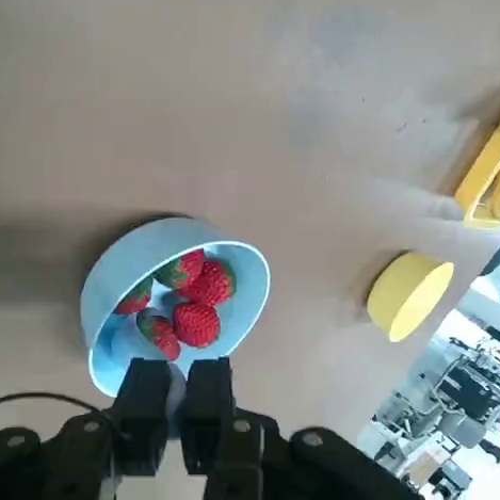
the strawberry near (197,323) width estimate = 0.028 meters.
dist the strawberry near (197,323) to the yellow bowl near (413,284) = 0.311 meters.
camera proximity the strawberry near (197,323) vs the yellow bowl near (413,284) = The strawberry.
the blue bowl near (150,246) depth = 0.207 meters.
